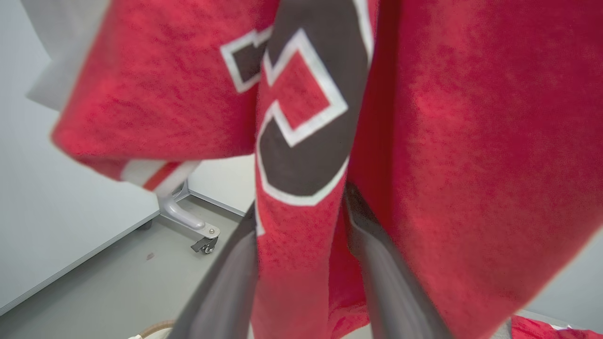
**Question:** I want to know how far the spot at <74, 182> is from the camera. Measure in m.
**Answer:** 0.482 m

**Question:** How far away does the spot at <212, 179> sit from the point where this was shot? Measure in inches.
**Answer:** 31.2 in

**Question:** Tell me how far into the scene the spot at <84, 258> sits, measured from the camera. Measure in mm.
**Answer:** 550 mm

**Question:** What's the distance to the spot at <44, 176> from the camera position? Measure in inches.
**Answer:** 16.8 in

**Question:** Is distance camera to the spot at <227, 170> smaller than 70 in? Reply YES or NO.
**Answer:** YES

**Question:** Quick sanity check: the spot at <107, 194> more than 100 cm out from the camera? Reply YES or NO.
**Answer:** NO

